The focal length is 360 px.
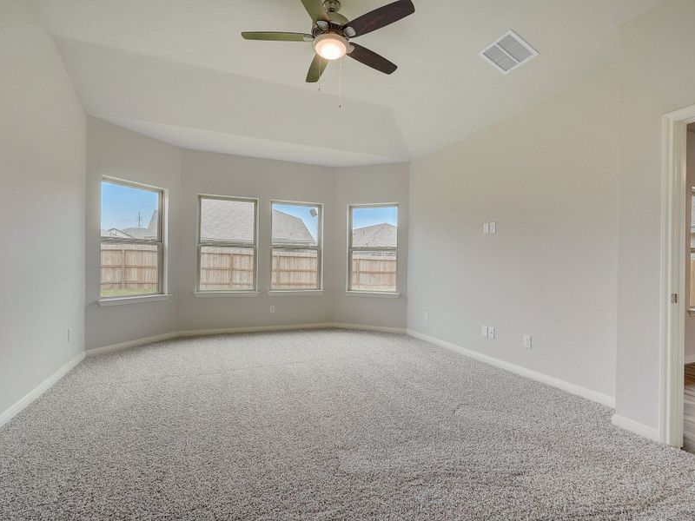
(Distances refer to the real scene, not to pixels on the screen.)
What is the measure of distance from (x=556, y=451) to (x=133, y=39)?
4466 mm

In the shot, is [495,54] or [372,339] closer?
[495,54]

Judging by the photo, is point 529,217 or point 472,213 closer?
point 529,217

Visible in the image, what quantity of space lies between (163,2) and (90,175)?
2103 mm

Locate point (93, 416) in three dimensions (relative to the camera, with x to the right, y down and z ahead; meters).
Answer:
(-1.78, 1.09, 2.50)

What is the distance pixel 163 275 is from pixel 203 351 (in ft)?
4.34

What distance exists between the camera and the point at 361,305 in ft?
18.8

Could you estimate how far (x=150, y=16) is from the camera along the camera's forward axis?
9.45 ft

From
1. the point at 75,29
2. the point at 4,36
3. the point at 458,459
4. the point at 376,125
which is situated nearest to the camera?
the point at 458,459

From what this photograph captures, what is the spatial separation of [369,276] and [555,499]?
4208 millimetres

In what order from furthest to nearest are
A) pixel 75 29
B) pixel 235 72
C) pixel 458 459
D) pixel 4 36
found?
1. pixel 235 72
2. pixel 75 29
3. pixel 4 36
4. pixel 458 459

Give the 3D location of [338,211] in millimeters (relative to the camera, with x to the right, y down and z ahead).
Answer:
(-149, -808, 5887)

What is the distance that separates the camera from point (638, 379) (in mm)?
2361

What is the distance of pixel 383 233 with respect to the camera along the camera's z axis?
5668 mm

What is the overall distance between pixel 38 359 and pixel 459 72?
442cm

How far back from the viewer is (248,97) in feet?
13.1

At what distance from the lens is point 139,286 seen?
4591mm

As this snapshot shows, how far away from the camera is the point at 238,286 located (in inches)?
214

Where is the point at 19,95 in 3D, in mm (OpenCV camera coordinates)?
(-2288, -1156, 2498)

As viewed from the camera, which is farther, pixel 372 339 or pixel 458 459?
pixel 372 339

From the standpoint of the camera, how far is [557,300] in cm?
323

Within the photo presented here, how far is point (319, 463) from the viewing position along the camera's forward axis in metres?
1.94

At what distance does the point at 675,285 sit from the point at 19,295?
436cm
